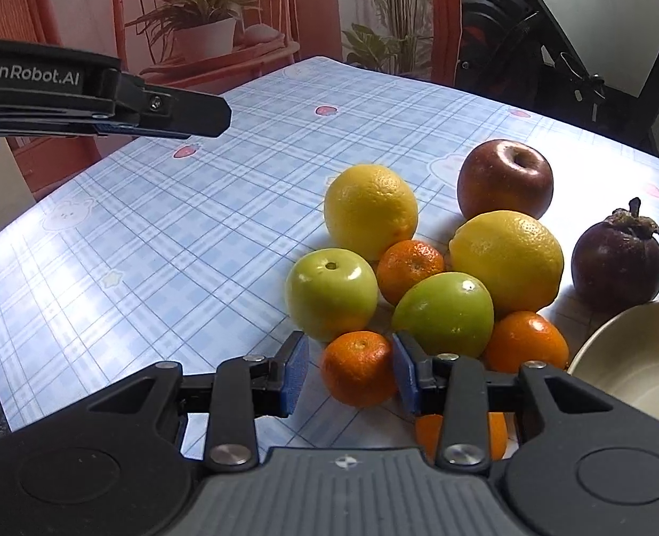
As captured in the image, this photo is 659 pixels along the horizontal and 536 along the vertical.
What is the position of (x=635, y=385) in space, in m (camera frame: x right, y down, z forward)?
(0.156, 0.064, 0.156)

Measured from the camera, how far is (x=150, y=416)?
2.62 inches

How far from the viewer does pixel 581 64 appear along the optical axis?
30.68 inches

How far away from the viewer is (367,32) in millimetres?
886

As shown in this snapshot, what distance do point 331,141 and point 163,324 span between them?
0.229m

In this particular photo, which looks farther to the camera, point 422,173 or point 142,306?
point 422,173

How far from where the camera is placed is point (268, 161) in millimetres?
346

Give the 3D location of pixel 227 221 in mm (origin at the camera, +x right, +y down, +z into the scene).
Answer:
(-75, -33, 287)

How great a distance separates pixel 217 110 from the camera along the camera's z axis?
0.146 metres

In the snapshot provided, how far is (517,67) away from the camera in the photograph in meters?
0.946

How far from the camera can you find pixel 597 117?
770 mm

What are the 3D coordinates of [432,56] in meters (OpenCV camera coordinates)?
(0.289, -0.594, 0.997)

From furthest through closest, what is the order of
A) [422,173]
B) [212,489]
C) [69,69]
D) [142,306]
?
[422,173] → [142,306] → [69,69] → [212,489]

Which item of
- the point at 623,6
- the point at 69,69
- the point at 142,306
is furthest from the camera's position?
the point at 623,6

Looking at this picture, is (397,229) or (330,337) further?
(397,229)

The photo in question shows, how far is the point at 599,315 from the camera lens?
193 millimetres

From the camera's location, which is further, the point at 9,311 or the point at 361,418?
the point at 9,311

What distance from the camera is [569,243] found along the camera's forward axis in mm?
238

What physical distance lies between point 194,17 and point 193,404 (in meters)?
0.870

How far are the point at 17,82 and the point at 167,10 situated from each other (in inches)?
31.80

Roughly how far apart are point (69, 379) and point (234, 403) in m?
0.184

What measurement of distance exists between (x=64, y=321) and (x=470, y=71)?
1.253m

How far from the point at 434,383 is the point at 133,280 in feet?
0.739
